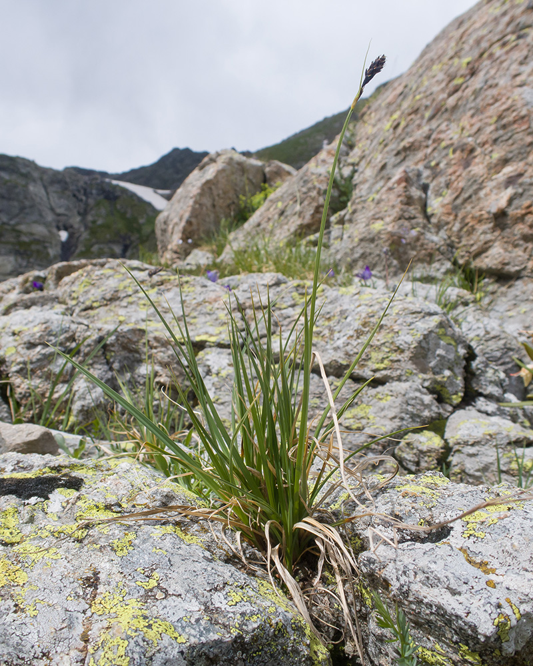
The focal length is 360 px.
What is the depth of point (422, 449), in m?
2.357
